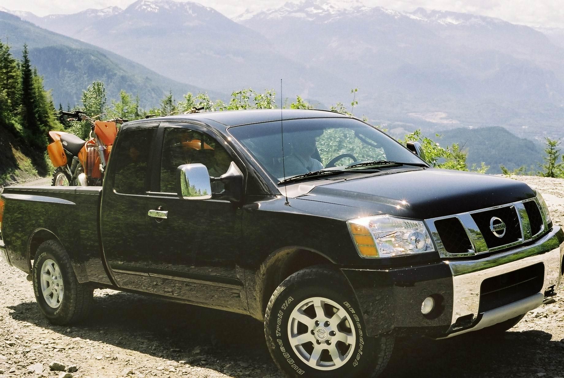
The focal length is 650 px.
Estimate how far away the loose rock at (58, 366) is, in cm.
499.6
